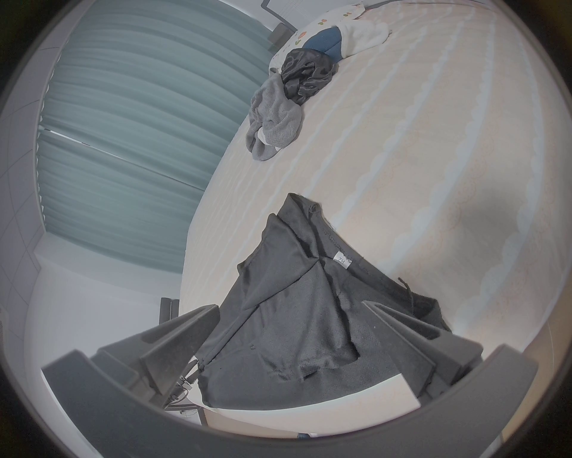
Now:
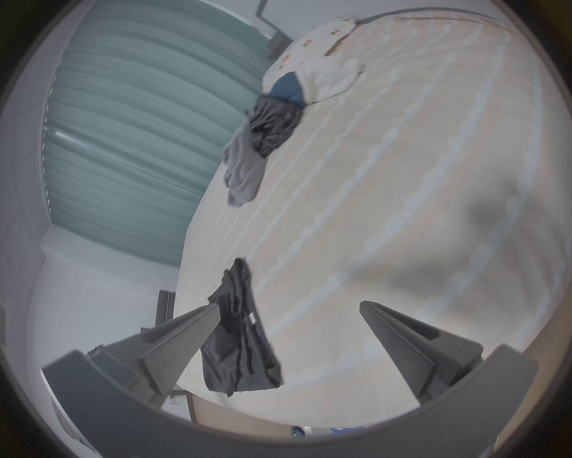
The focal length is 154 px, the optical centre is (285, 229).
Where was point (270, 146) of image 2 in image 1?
[308, 91]
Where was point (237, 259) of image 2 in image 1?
[290, 195]
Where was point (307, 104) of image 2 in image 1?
[342, 57]
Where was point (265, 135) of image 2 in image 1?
[303, 81]
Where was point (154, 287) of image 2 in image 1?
[155, 295]
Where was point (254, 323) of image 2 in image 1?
[348, 266]
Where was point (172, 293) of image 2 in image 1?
[176, 299]
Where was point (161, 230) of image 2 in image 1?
[162, 232]
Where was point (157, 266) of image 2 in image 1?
[159, 271]
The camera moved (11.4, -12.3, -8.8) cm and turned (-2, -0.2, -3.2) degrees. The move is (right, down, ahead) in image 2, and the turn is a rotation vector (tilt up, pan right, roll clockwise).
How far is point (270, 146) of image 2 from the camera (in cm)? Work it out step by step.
In image 1: (308, 91)
Lens distortion: too large to triangulate
Estimated depth ≈ 36.8 cm
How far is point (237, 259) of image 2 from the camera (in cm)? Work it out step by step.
In image 1: (290, 195)
Lens distortion: small
Without the rotation = (290, 195) rotated by (2, 0.2, 3.2) degrees = (293, 190)
Disparity in y = 190 − 259 = -69 px
Pixels from centre = 190 − 229 = -39 px
Depth = (focal length × move down − pixels from centre × move ahead) / disparity = (154 × (-12.3) − (-39) × (-8.8)) / (-69) = (-1894.2 − 343.2) / (-69) = -2237.4 / (-69) = 32.4 cm
